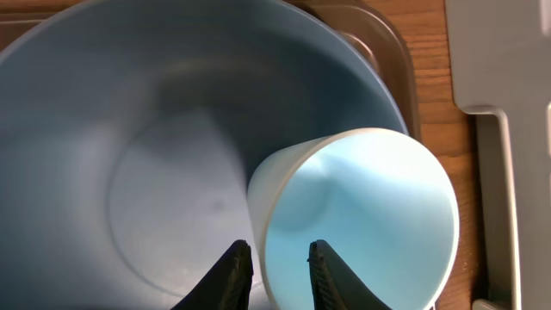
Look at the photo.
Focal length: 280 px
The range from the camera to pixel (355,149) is 4.9 in.
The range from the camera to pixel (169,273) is 6.3 in.
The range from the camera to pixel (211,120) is 6.4 in.
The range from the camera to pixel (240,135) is 6.6 in.
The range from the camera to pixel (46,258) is 4.9 in.
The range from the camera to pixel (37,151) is 4.7 in.
